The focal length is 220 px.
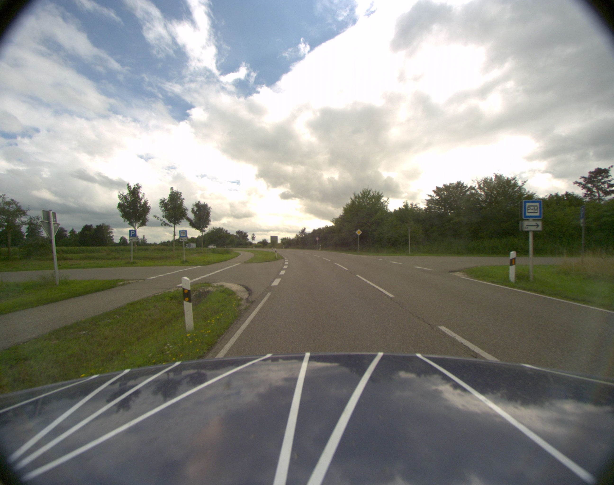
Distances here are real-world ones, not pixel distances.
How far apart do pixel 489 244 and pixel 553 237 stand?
197 inches

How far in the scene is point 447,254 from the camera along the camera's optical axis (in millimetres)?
21613

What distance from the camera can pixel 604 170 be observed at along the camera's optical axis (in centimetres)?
2235

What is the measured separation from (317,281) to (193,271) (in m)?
10.0

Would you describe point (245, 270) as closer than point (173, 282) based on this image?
No

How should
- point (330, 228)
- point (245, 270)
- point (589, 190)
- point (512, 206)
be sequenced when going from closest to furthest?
point (245, 270)
point (512, 206)
point (589, 190)
point (330, 228)

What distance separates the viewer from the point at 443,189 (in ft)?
87.4

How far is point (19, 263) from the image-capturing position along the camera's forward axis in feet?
56.2

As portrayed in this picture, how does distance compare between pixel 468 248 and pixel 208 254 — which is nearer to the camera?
pixel 468 248

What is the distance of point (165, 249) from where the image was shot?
86.0ft

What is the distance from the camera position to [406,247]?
25.4 metres

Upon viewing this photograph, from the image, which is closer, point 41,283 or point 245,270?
point 41,283

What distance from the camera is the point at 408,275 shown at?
9729 mm

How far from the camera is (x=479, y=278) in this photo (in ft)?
27.0

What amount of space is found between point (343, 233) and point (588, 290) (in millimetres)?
29335

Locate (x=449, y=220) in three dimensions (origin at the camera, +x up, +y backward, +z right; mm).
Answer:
(2878, -25229, 16590)

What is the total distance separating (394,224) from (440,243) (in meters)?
5.98

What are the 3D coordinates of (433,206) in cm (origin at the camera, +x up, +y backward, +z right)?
(479, -2666, 1546)

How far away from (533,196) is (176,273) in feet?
104

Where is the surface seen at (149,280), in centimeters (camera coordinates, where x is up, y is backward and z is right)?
(-186, -1130, -834)

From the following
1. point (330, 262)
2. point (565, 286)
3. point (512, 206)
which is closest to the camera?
point (565, 286)

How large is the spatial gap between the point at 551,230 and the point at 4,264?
148ft

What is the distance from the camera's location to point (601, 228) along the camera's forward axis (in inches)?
656
